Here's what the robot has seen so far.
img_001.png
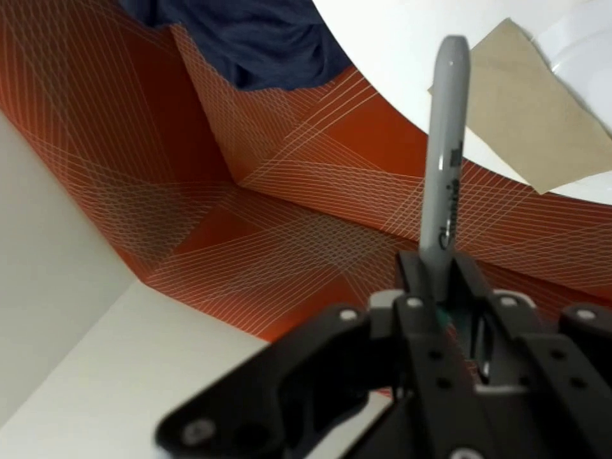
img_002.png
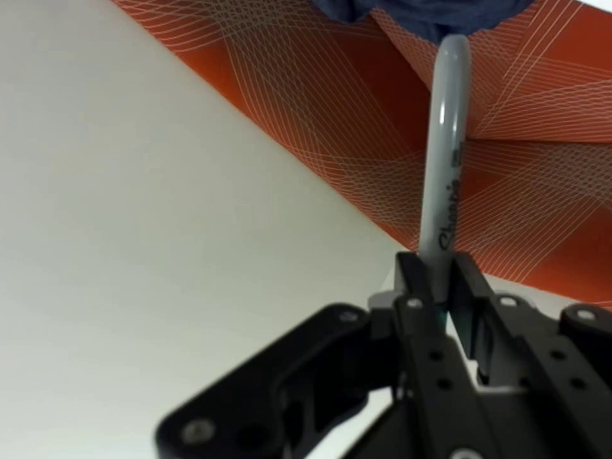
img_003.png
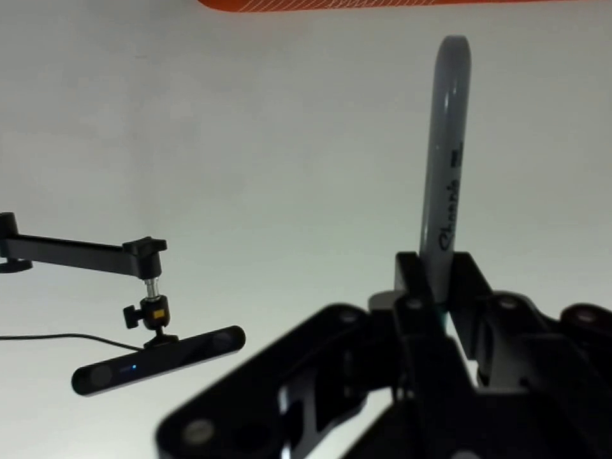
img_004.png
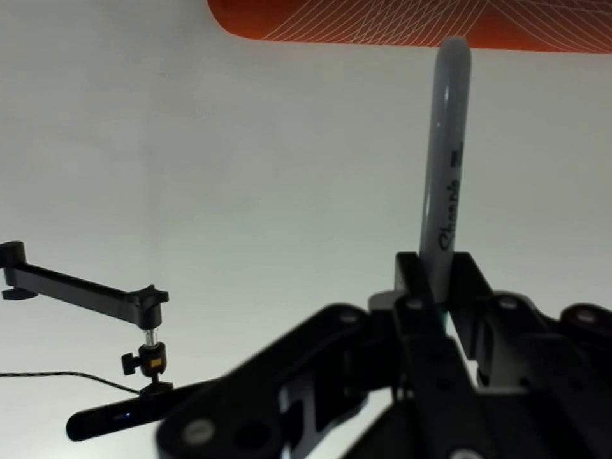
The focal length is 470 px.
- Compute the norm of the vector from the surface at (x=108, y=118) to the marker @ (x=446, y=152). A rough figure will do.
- 101 centimeters
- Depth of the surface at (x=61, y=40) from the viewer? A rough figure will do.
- 98 centimeters
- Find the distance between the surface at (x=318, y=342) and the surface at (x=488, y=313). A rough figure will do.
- 5 centimeters
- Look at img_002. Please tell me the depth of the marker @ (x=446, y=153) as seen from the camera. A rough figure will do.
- 15 centimeters
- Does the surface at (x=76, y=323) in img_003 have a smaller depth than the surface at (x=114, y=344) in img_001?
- yes
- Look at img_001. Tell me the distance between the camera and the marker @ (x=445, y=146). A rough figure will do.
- 14 centimeters
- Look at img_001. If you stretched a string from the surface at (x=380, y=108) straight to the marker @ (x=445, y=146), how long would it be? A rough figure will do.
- 75 centimeters
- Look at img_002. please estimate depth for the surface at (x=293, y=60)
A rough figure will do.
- 101 centimeters
